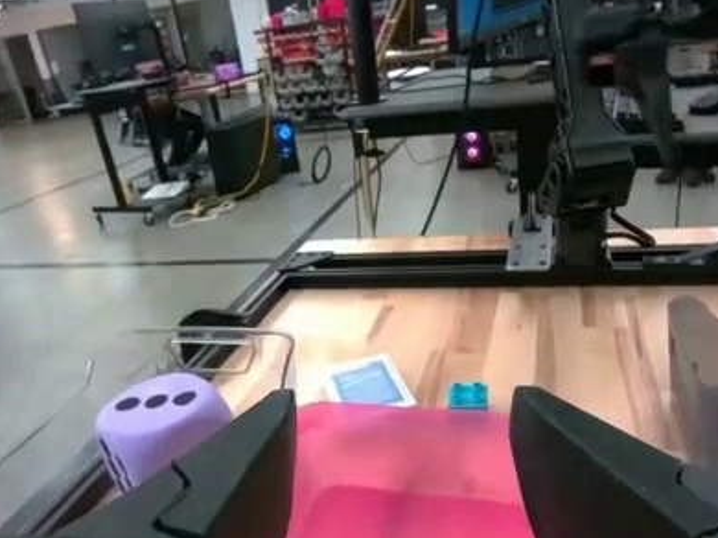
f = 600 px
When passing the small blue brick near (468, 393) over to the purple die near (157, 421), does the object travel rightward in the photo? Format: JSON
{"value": "no"}
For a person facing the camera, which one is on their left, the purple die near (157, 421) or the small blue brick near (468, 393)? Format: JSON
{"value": "the small blue brick"}
